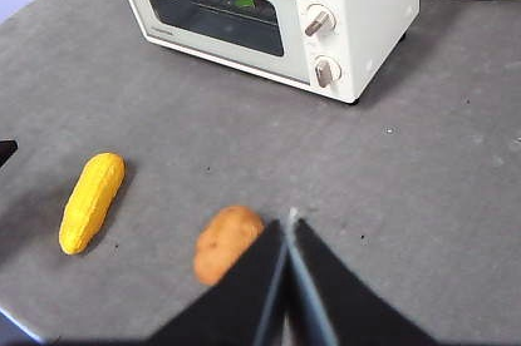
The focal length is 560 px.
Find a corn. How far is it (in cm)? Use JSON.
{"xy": [94, 191], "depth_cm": 66.0}
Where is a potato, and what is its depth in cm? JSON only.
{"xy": [234, 228], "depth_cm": 57.5}
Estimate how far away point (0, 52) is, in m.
0.944
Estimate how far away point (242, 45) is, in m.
0.756
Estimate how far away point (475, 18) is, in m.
0.828
